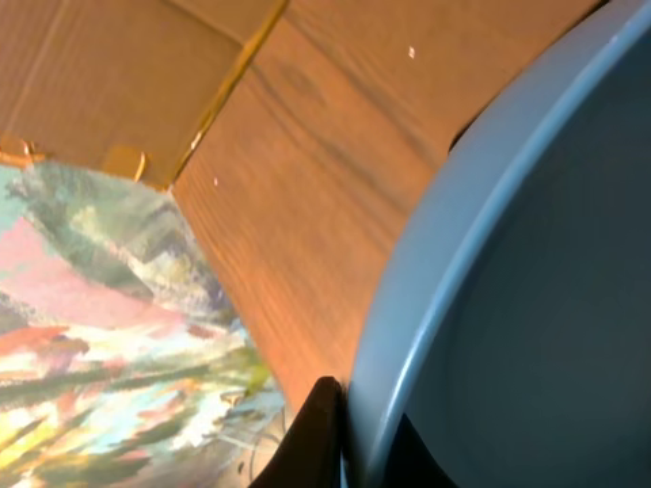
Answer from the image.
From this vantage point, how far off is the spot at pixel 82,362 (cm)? 79.3
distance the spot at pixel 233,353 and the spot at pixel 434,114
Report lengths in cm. 82.7
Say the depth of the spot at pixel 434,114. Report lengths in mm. 360
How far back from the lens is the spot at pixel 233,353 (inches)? 40.9
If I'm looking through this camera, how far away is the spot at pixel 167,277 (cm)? 75.7
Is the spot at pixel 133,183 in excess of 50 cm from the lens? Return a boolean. True
